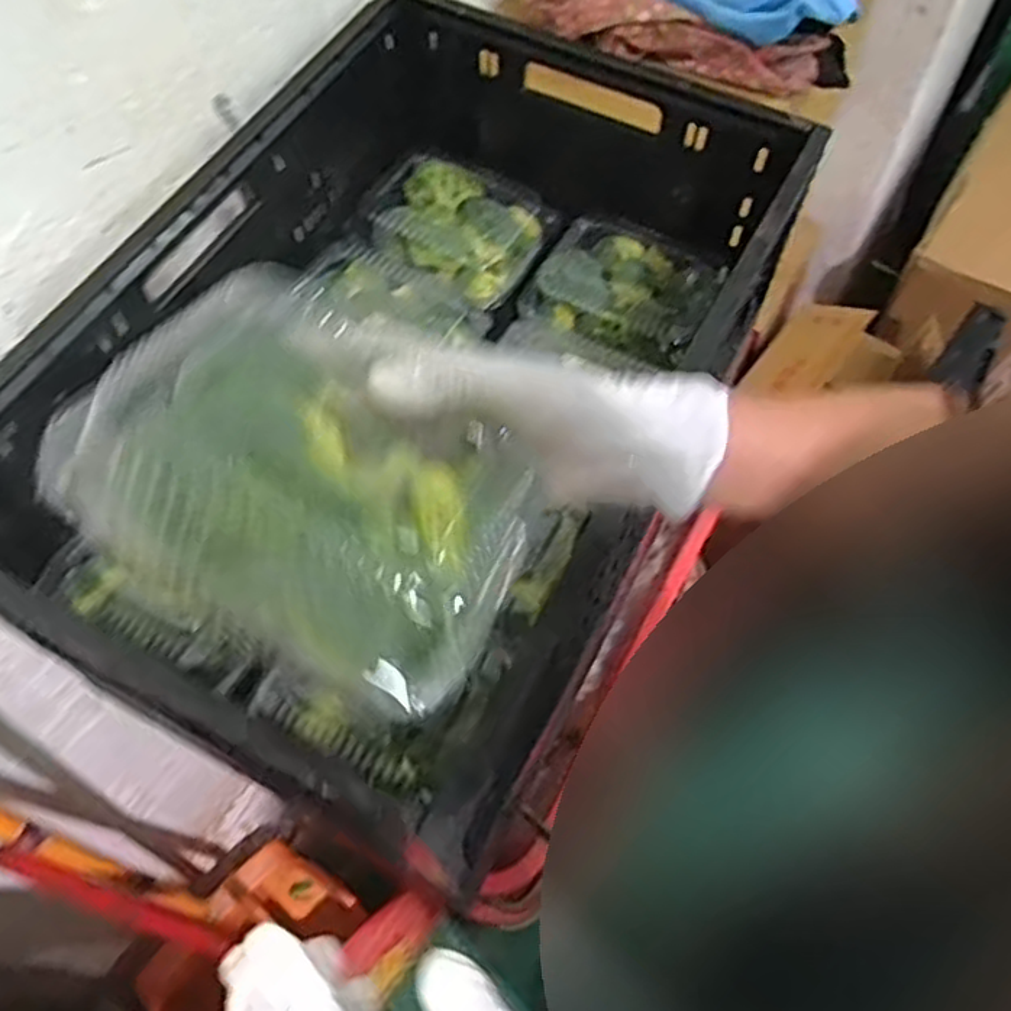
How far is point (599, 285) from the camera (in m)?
0.77
